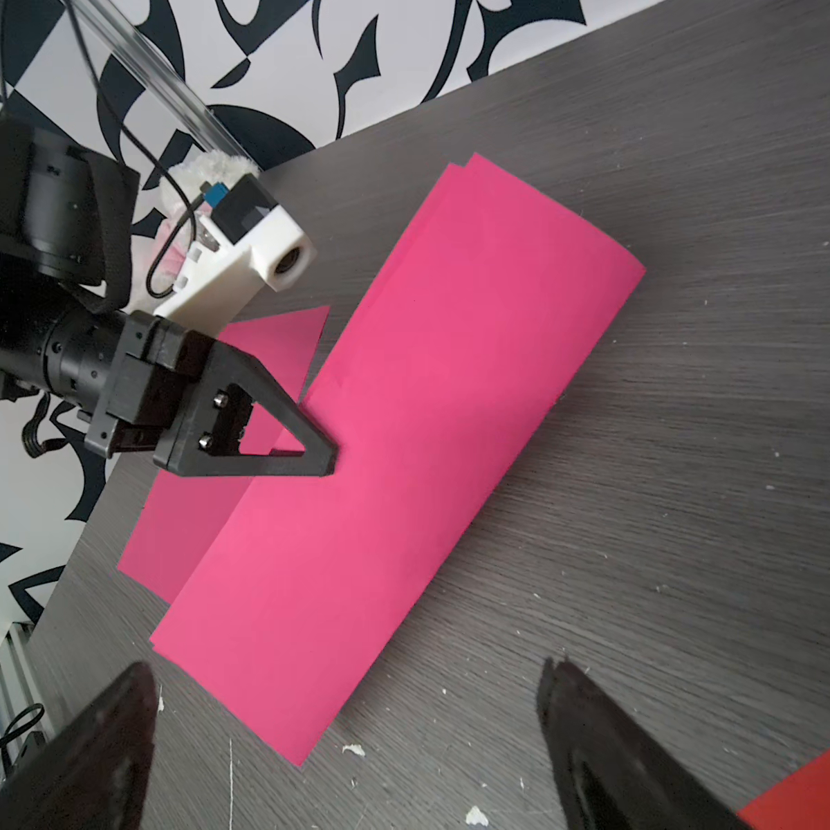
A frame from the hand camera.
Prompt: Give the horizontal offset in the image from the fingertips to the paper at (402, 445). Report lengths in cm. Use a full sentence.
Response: The TCP must translate sideways to align with the paper, by 1.9 centimetres right.

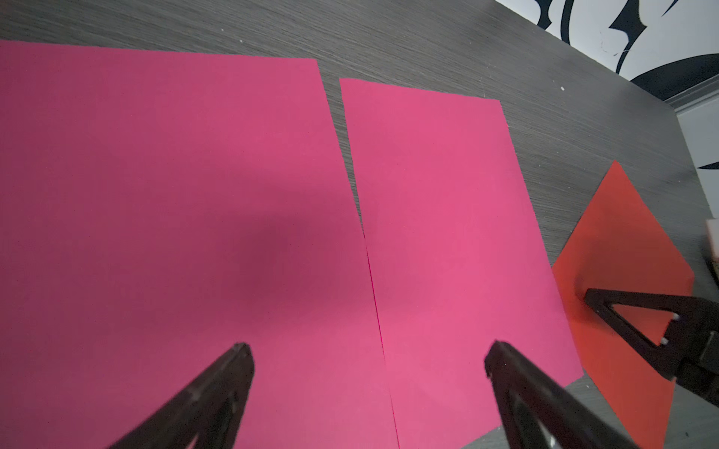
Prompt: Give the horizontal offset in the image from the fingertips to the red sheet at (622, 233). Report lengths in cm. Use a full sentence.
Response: The TCP must translate sideways to align with the red sheet at (622, 233), by 35.9 centimetres right.

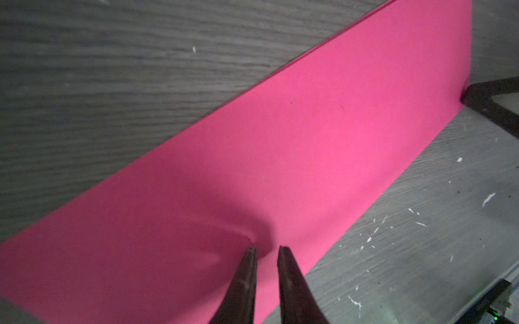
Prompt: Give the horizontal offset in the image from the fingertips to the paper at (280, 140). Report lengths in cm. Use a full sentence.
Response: The TCP must translate sideways to align with the paper at (280, 140), by 0.8 centimetres right.

